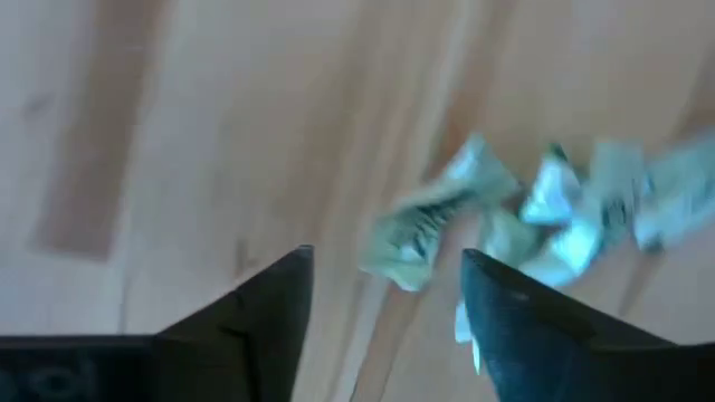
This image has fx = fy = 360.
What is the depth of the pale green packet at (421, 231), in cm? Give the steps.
True size ≈ 5.7 cm
Edge pixels: (379, 274), (496, 157)
Size in pixels = √((496 − 379)² + (274 − 157)²) = 165 px
Depth = focal length × true size / size in pixels = 360 × 5.7 / 165 = 12.4 cm
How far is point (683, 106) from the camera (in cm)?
14.0
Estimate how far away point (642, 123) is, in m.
0.14
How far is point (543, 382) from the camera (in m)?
0.07
